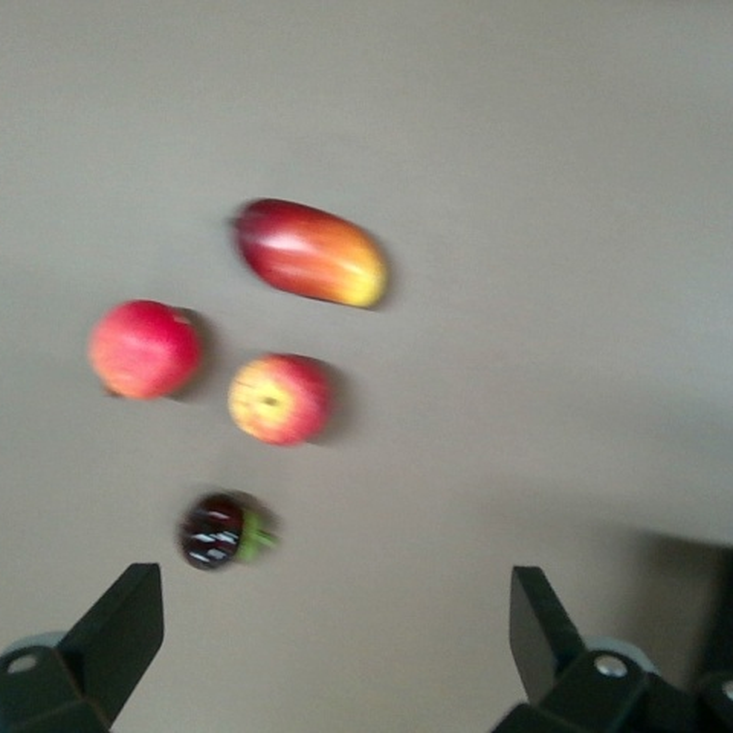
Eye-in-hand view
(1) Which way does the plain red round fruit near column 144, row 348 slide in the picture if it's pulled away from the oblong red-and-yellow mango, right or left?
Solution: Left.
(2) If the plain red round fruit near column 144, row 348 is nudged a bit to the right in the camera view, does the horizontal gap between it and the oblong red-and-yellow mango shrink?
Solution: Yes.
